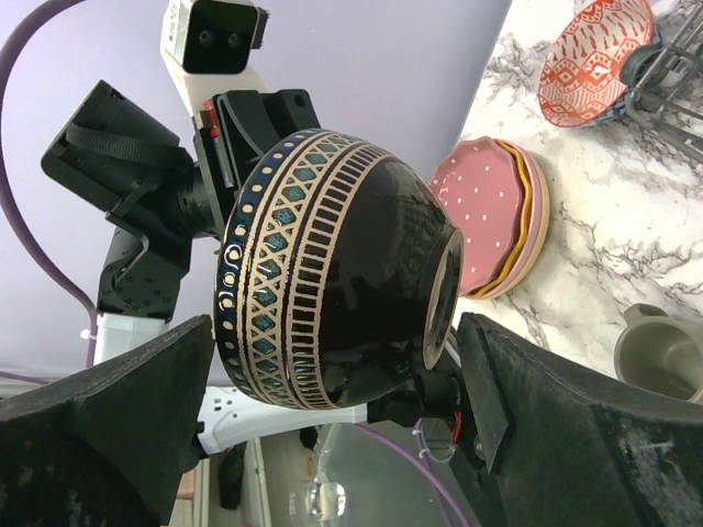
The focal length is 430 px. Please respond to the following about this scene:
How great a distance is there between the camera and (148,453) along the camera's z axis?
10.2 cm

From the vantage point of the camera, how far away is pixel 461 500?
1.805 feet

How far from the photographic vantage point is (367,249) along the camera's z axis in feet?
0.423

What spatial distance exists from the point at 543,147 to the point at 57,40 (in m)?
0.605

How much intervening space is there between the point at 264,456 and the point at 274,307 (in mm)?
2750

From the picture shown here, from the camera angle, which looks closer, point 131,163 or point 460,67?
point 131,163

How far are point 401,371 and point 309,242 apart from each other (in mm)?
55

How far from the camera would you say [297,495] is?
0.897 meters

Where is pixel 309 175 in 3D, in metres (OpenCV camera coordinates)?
(-0.014, -0.028, 0.133)

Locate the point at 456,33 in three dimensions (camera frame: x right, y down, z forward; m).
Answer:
(0.154, -0.354, 0.649)

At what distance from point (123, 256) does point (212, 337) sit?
21.5 cm

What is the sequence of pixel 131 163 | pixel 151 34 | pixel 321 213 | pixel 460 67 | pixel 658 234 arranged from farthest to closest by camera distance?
pixel 460 67 > pixel 151 34 > pixel 658 234 > pixel 131 163 > pixel 321 213

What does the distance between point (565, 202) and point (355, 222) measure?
0.414 m

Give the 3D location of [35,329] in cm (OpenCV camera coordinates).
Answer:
(-50.8, 10.1, 67.7)

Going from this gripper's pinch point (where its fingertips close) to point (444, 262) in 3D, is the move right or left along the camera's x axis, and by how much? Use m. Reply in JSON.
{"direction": "right", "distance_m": 0.036}

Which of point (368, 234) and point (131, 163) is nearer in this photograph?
point (368, 234)

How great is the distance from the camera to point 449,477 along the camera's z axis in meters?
0.580

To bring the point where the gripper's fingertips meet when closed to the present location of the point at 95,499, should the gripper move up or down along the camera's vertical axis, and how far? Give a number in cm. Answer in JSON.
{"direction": "down", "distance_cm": 2.5}

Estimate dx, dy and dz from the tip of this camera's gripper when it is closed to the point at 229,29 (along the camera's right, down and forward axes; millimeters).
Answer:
(-65, -153, 91)

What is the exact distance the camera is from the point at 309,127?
0.256 meters

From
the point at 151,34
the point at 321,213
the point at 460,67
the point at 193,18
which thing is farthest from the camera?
the point at 460,67

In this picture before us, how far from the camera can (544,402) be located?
0.087m

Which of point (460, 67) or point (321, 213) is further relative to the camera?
point (460, 67)

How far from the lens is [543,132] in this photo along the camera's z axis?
1.678 ft

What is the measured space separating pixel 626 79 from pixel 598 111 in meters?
0.112

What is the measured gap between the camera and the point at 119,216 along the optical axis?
28.8 centimetres

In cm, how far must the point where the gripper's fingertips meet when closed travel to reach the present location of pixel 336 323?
2.2
